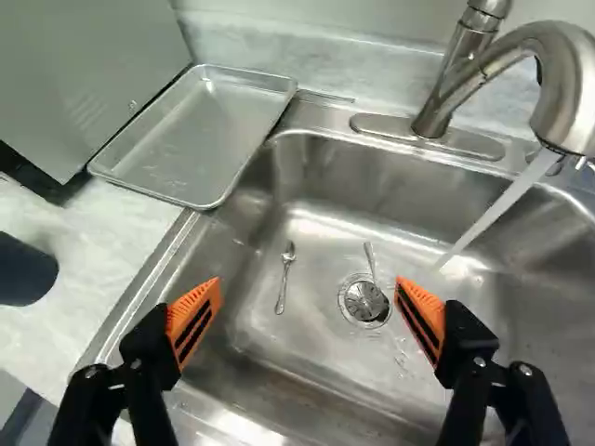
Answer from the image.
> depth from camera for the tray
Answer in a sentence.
The tray sits 37.6 centimeters from the camera.
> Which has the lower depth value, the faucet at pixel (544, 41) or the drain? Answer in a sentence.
Comparing how far the faucet at pixel (544, 41) and the drain are from the camera, the nearer is the faucet.
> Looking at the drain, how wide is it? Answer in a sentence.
Side to side, the width of the drain is about 9.7 centimeters.
